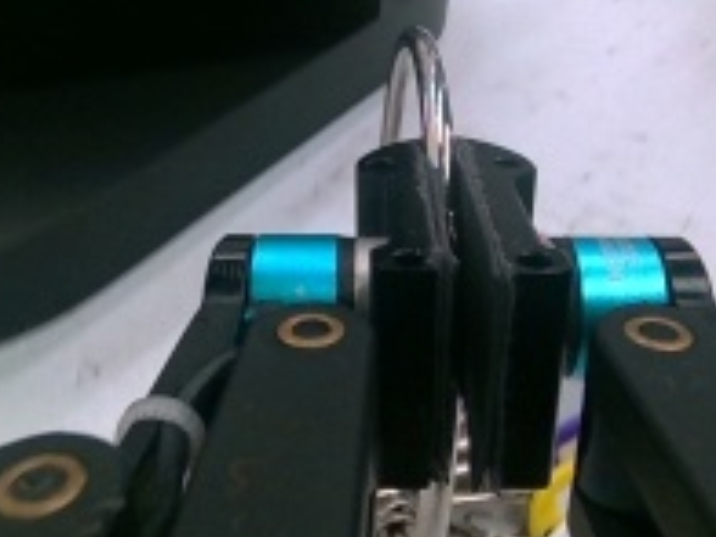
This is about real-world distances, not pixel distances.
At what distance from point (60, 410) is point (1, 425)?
0.013 metres

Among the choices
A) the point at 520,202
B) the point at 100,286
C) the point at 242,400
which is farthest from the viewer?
the point at 100,286

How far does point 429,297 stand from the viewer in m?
0.083

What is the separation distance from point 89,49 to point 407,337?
8.79 inches

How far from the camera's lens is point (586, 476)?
0.263ft

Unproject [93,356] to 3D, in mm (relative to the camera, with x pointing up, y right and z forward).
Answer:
(-21, -64, 196)

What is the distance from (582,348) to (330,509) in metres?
0.040

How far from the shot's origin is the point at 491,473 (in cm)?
8.8

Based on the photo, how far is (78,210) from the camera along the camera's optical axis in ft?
0.615

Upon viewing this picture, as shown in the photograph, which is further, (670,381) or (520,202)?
(520,202)

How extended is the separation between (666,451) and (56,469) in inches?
1.77

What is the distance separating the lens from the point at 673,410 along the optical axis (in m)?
0.063

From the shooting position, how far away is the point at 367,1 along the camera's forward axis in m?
0.290

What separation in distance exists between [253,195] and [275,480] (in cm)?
18.7

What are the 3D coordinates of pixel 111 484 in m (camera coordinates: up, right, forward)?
(-0.015, -0.018, 0.058)

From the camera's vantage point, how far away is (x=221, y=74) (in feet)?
0.926

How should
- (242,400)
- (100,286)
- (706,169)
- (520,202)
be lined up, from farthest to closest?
(706,169) > (100,286) > (520,202) > (242,400)

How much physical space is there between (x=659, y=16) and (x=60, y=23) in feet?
0.784

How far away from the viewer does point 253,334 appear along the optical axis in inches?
2.89

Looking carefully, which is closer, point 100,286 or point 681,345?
point 681,345

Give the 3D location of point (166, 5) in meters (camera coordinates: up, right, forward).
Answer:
(0.090, -0.065, 0.264)

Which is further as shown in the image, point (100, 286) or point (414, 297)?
point (100, 286)

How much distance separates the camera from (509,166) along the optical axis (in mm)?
107
